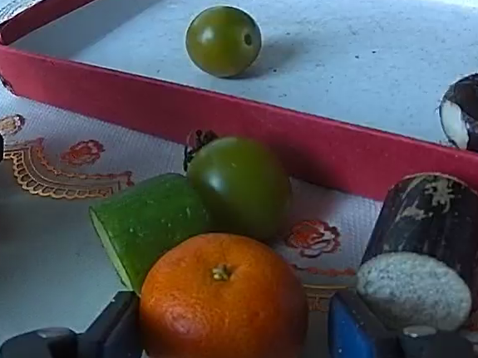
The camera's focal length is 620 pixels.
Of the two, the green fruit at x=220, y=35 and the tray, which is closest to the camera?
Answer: the green fruit
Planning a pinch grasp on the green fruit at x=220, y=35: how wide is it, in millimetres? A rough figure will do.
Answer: 33mm
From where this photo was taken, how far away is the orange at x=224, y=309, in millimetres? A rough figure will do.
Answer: 124mm
